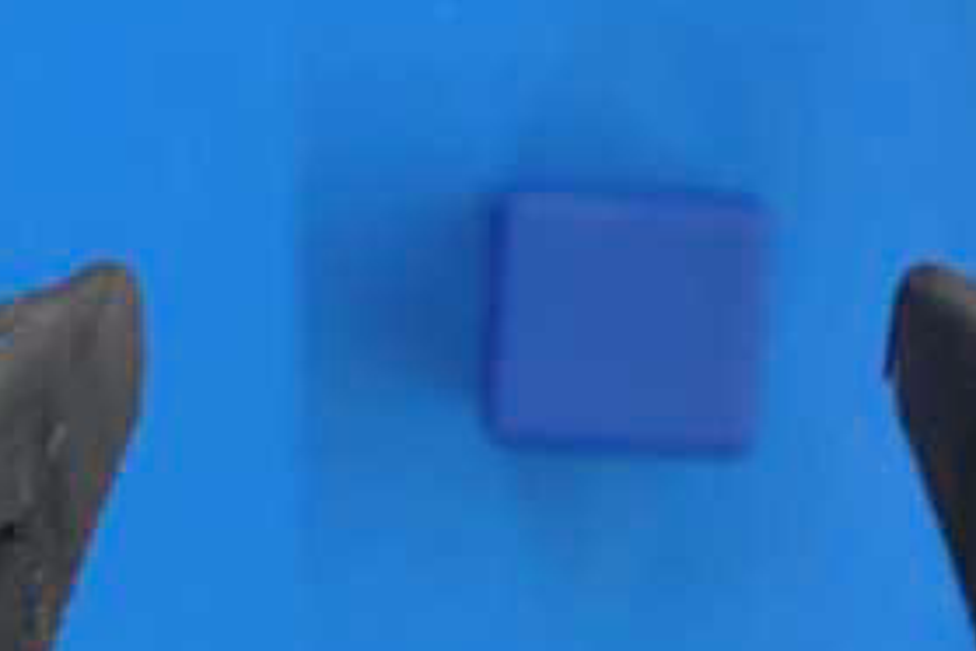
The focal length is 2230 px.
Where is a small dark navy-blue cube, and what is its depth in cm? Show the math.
Position in the image: (627, 316)
Edges: (485, 315), (769, 325)
Size in the image = √((769 − 485)² + (325 − 315)²) = 284 px
Real size ≈ 4.1 cm
Distance from the camera = focal length × real size ÷ size in the image = 2230 × 4.1 ÷ 284 = 32.2 cm
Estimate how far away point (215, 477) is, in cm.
35.7
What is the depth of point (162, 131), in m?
0.354
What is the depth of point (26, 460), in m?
0.141
